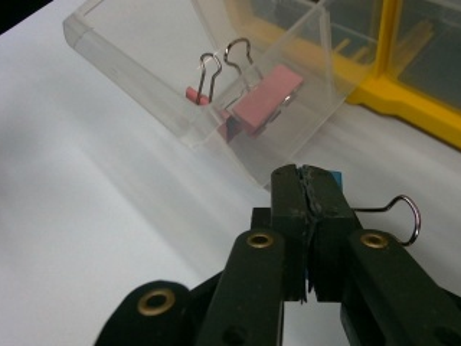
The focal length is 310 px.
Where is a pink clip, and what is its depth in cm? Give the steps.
Position in the image: (260, 104)
Endpoints: (242, 123), (293, 72)
Apparent size = √((293 - 242)² + (123 - 72)²) = 72 px
True size ≈ 3.3 cm
Depth = focal length × true size / apparent size = 310 × 3.3 / 72 = 14.2 cm
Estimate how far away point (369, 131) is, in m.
0.21
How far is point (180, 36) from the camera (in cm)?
21.4
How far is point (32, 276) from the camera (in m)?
0.21
